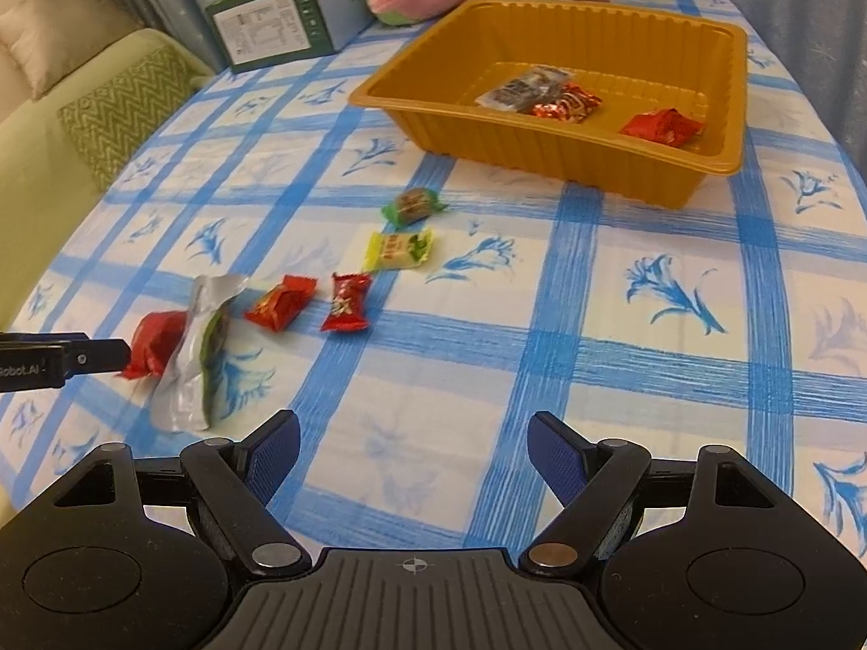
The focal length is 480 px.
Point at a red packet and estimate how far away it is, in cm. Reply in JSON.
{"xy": [276, 309], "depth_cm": 28.5}
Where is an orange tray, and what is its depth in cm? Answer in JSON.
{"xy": [637, 59], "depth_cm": 34.5}
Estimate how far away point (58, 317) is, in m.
0.390
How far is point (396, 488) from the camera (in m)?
0.213
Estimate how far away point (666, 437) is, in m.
0.191
